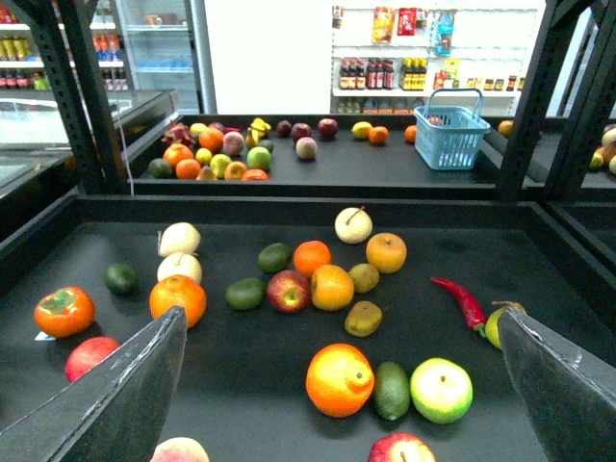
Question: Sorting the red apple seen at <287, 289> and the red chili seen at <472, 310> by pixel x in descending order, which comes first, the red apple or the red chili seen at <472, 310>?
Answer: The red chili

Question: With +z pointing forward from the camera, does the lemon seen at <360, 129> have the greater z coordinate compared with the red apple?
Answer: Yes

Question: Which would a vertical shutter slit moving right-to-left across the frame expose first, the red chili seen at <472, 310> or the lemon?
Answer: The red chili

